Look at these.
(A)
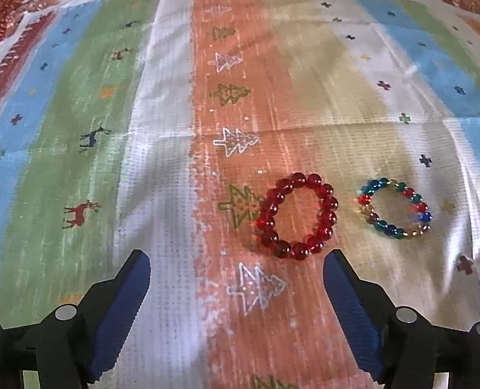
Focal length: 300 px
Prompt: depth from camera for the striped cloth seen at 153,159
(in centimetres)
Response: 26.3 centimeters

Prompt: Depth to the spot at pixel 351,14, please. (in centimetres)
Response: 42.7 centimeters

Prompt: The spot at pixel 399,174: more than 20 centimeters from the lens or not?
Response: Yes

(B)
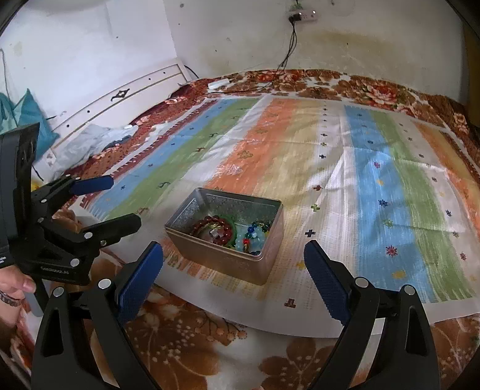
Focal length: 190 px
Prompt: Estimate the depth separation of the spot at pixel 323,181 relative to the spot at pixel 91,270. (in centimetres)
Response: 17.6 centimeters

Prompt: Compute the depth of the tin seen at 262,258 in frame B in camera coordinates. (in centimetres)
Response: 19.1 centimeters

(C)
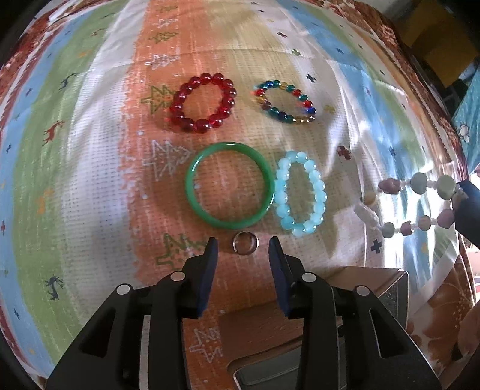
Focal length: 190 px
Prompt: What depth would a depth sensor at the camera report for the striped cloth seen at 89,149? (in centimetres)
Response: 12.2 centimeters

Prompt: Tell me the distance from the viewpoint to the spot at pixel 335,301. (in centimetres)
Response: 6.2 centimeters

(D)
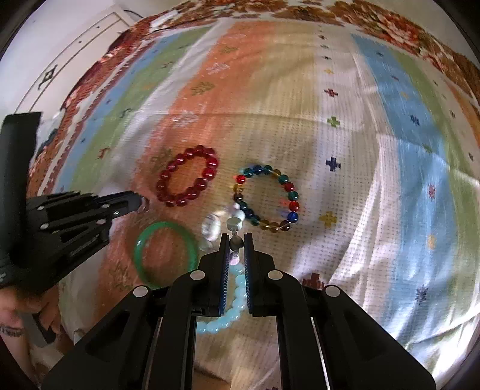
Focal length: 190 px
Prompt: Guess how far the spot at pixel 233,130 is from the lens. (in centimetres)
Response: 20.4 centimeters

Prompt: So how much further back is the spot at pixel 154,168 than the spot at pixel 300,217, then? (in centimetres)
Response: 5.4 centimeters

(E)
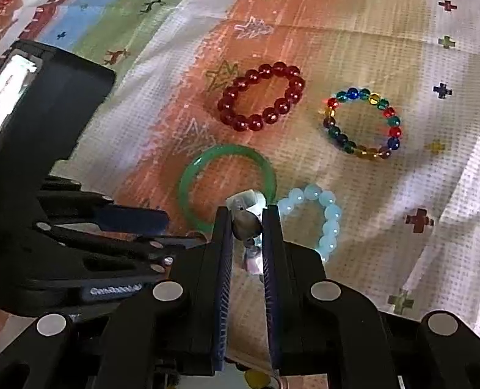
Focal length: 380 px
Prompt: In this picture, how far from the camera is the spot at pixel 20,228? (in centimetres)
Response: 12.6 centimeters

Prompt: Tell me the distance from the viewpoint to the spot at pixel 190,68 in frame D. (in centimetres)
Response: 28.4 centimeters

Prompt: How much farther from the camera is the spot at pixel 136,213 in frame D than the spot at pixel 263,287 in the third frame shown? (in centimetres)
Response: 5.4 centimeters

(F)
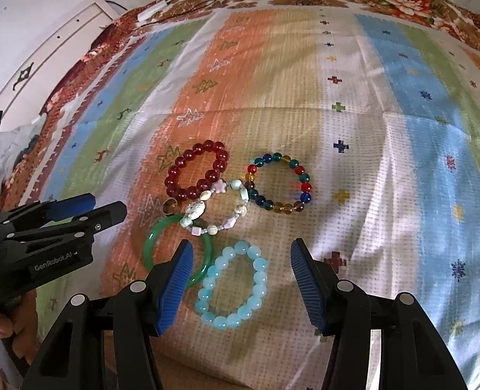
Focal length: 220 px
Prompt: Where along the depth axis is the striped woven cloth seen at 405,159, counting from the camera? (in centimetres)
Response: 17.5 centimeters

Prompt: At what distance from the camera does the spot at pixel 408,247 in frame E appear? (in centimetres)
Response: 23.0 centimeters

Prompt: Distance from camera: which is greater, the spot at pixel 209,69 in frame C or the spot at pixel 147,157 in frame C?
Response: The spot at pixel 209,69 in frame C

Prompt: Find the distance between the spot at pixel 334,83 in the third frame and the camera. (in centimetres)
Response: 21.1 centimeters

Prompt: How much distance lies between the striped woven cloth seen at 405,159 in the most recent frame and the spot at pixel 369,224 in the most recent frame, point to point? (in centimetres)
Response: 8.7 centimeters

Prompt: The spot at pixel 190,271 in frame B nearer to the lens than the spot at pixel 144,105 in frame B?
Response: Yes

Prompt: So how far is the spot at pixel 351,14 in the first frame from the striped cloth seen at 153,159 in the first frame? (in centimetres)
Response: 42.7 centimeters

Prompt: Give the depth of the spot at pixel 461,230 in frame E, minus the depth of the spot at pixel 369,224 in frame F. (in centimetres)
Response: 5.9 centimeters

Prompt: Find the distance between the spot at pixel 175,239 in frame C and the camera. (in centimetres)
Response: 13.1 centimeters

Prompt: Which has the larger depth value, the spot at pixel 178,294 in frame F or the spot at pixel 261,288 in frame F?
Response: The spot at pixel 261,288 in frame F

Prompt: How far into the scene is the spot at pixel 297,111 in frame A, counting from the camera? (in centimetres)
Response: 29.9 centimeters

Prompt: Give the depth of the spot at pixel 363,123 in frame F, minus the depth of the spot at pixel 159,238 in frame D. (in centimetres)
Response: 2.9 centimeters

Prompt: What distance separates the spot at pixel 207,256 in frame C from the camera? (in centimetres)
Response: 9.5 centimeters

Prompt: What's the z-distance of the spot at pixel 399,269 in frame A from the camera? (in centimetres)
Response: 21.3 centimeters

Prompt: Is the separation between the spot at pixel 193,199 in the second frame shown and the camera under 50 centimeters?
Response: Yes

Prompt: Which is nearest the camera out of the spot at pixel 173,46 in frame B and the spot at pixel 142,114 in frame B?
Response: The spot at pixel 142,114 in frame B

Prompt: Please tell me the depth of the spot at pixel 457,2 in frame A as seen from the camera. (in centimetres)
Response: 56.0 centimeters

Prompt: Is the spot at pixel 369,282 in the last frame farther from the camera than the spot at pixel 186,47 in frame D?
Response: No

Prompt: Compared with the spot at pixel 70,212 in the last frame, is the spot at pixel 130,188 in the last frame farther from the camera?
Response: Yes

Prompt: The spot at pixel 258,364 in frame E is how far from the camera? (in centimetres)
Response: 21.6 centimeters

